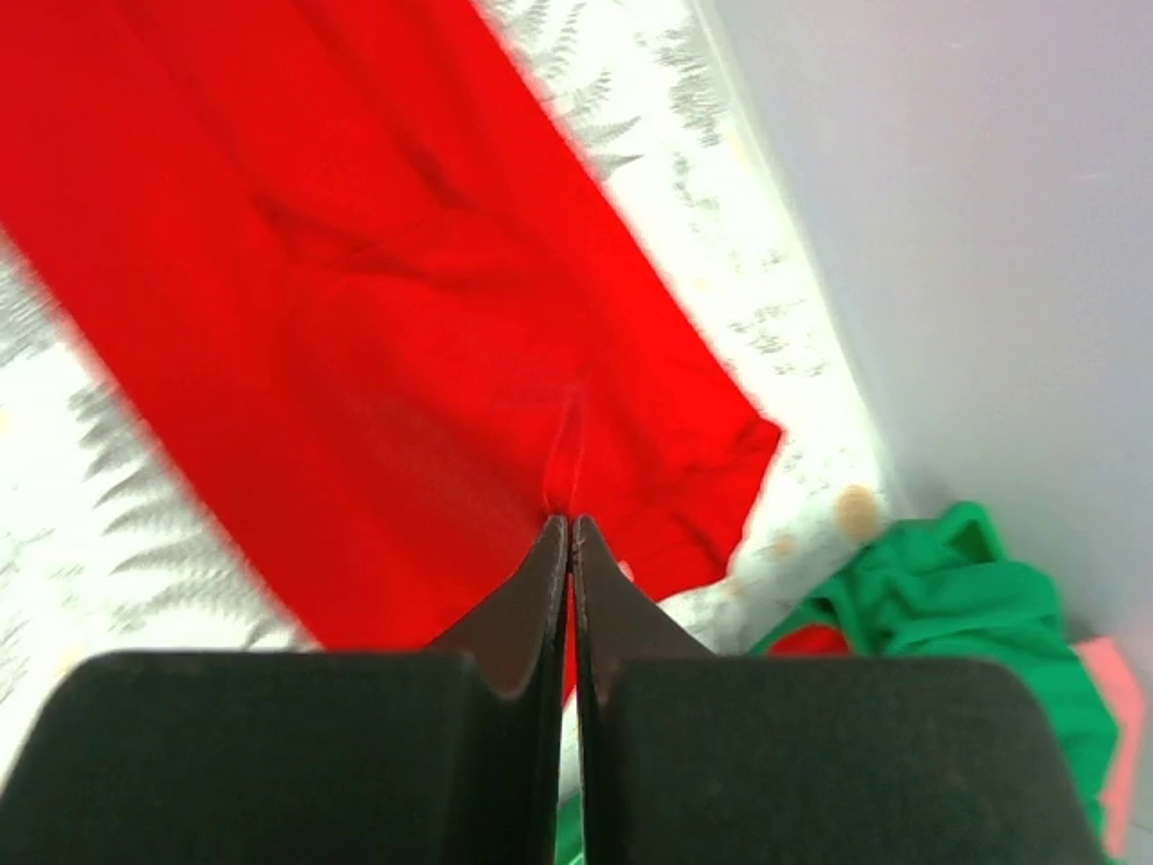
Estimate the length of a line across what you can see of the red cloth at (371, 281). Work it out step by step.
Physical size ≈ 26.4 cm
Endpoints: (158, 436), (564, 142)
Size in pixels = √((564 - 158)² + (436 - 142)²) = 501 px
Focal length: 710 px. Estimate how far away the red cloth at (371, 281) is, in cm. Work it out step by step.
Depth = focal length × physical size / size in pixels = 710 × 26.4 / 501 = 37.4 cm
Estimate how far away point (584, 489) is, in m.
0.402
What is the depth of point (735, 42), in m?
0.467
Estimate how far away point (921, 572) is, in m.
0.397
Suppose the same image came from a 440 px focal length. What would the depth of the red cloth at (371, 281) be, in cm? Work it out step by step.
Depth = focal length × physical size / size in pixels = 440 × 26.4 / 501 = 23.2 cm
